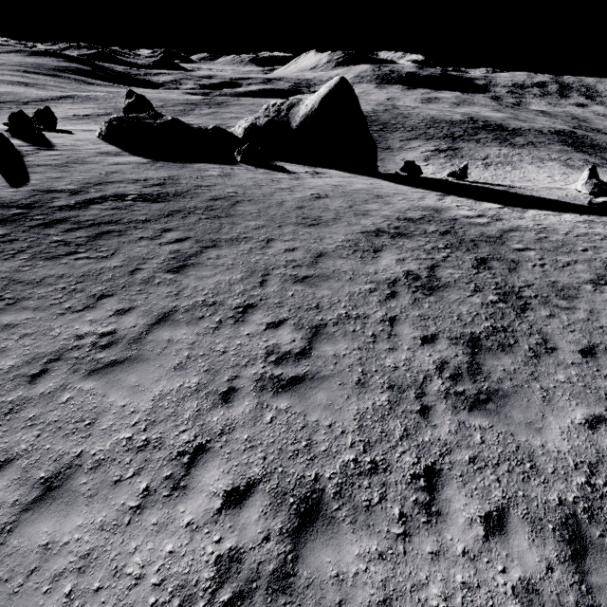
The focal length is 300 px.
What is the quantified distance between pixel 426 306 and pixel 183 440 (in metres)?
7.30

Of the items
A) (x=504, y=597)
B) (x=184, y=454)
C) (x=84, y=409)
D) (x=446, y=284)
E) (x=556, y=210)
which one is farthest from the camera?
(x=556, y=210)

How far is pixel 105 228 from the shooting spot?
1173 cm

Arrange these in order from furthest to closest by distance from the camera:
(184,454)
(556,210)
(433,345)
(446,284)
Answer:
1. (556,210)
2. (446,284)
3. (433,345)
4. (184,454)

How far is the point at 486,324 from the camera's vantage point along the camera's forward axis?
8.62 m

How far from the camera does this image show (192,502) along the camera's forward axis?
4809mm

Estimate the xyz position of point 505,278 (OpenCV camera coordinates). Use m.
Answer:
(7.08, -0.88, 10.66)

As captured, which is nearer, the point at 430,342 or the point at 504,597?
the point at 504,597

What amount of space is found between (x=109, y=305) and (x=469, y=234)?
14.1m

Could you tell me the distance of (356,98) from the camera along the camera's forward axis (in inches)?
1022

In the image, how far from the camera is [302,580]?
4141mm

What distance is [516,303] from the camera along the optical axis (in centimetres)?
952

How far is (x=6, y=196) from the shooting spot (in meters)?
13.1

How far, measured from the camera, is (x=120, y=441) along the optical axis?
5496mm

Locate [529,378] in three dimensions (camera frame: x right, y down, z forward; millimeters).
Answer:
(5348, 1783, 7176)

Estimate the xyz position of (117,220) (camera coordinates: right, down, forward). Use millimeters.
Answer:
(-7537, -3356, 12273)

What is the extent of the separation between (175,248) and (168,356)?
519 cm

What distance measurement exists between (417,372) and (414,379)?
0.85 ft

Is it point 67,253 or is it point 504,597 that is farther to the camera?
point 67,253

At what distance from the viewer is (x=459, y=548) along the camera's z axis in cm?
452

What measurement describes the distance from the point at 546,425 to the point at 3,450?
10.2 metres

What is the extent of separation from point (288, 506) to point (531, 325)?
8.22 metres
